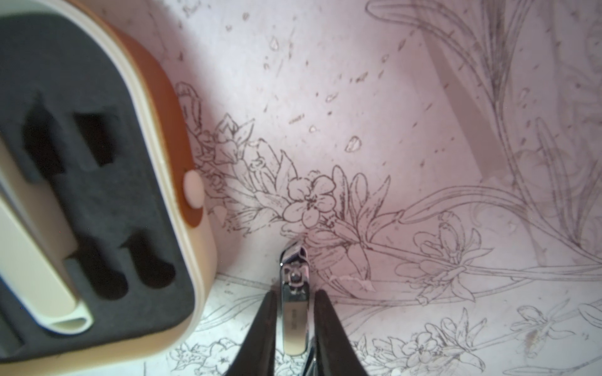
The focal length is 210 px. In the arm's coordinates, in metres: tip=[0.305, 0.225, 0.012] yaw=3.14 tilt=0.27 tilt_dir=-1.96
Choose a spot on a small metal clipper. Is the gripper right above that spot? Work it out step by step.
Small metal clipper: at (295, 312)
Spot straight below the gripper: (297, 303)
Offset right in the picture ≈ -0.001 m
Offset up in the picture ≈ 0.002 m
Picture right, in the arm's axes = (cos(yaw), sin(yaw)) = (cos(3.14), sin(3.14)) = (-1.000, 0.002)
Picture up, in the arm's axes = (-sin(yaw), cos(yaw)) = (-0.002, -1.000)
Move = offset right × picture right + offset up × picture up = -0.001 × (-1.000, 0.002) + 0.002 × (-0.002, -1.000) = (0.001, -0.002) m
New position = tip + move = (0.305, 0.225) + (0.001, -0.002) = (0.306, 0.223) m
Distance to move = √(0.001² + (-0.002)²) = 0.002 m
Lined up (within 0.02 m)? 0.002 < 0.02, so yes
